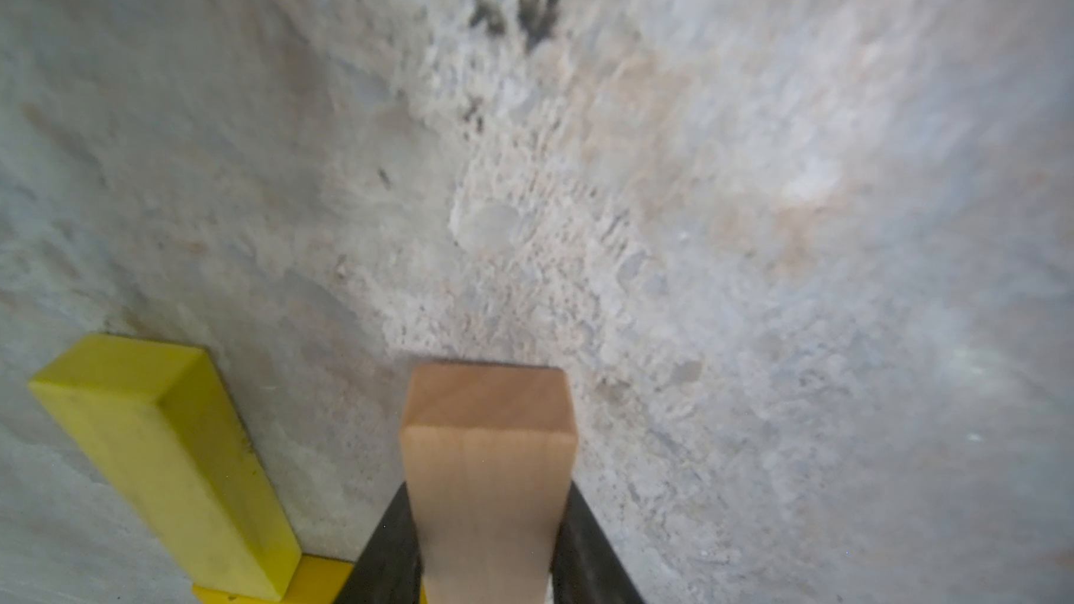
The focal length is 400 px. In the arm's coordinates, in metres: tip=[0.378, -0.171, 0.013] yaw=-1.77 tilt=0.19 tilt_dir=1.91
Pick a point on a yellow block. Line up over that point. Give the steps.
Yellow block: pixel (136, 398)
Where the gripper would land: (490, 490)
Offset right in the image ~ -0.063 m
Offset up in the image ~ 0.035 m
Image right, in the arm's axes = (cos(yaw), sin(yaw)) = (cos(-1.77), sin(-1.77)) = (-0.198, -0.980)
Image up, in the arm's axes = (-sin(yaw), cos(yaw)) = (0.980, -0.198)
Move = offset right * image right + offset up * image up = -0.063 * (-0.198, -0.980) + 0.035 * (0.980, -0.198) = (0.047, 0.055) m
New position = tip + move = (0.378, -0.171) + (0.047, 0.055) = (0.425, -0.116) m
Distance to move = sqrt(0.047**2 + 0.055**2) = 0.072 m
Lined up already (within 0.02 m)? 0.072 >= 0.02, so no
